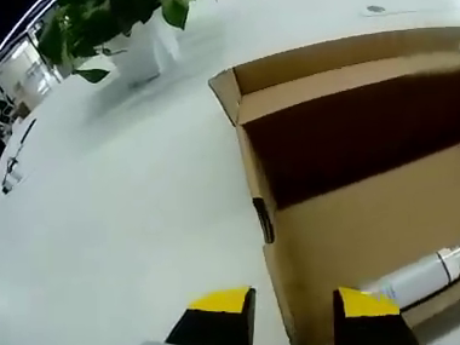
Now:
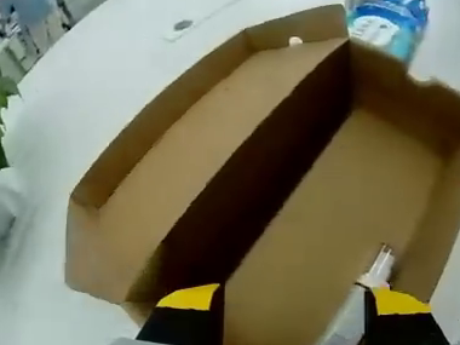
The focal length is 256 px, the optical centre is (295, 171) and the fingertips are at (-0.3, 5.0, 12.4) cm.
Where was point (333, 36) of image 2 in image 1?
out of view
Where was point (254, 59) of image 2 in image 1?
[429, 52]
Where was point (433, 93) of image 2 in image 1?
out of view
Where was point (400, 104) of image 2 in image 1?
out of view
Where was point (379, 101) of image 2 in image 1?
out of view
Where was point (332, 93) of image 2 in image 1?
out of view
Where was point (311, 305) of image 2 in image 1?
[374, 258]
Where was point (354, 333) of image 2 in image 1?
[406, 294]
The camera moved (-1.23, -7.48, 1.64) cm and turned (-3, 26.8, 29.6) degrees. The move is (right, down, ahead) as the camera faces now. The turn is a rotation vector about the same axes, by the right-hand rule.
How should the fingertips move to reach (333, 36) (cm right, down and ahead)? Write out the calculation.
In image 1: out of view, so can't triangulate
Depth ≈ 23.3 cm
Right of the camera ≈ 3.9 cm
Down from the camera ≈ -13.7 cm
From the fingertips = (right, down, depth) - fingertips = (3.9, -13.7, 23.3) - (-0.3, 5.0, 12.4) = (4.2, -18.7, 10.9) cm
Between the fingers? no
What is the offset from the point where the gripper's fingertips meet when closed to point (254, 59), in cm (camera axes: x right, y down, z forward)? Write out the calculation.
In image 1: (429, 52)
Lens distortion: too large to triangulate
Depth ≈ 29.8 cm
Right of the camera ≈ -5.1 cm
Down from the camera ≈ -14.1 cm
From the fingertips = (right, down, depth) - fingertips = (-5.1, -14.1, 29.8) - (-0.3, 5.0, 12.4) = (-4.8, -19.1, 17.4) cm
Between the fingers? no
